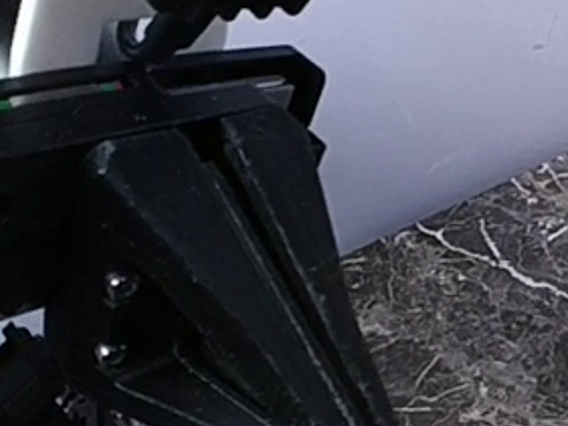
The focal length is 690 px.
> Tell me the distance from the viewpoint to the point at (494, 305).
0.551 m.
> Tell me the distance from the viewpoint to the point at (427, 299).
0.595 m.
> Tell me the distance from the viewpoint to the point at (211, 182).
0.125 m.
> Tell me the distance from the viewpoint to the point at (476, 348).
0.517 m.
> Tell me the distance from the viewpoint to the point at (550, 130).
0.784 m.
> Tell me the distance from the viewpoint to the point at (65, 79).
0.133 m.
